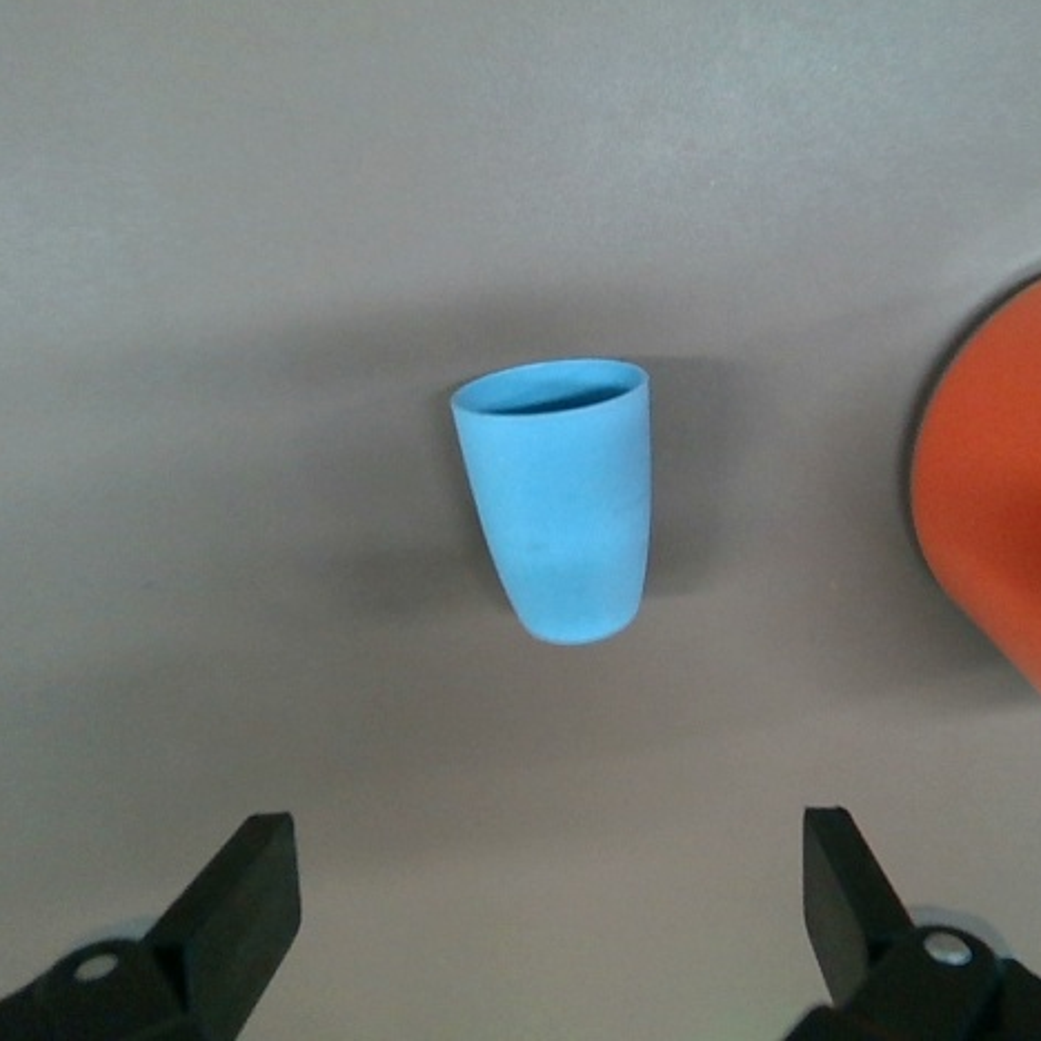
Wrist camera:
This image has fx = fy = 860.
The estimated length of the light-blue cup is 11.9 centimetres.
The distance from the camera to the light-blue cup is 30.8 centimetres.
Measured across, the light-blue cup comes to 6.8 centimetres.
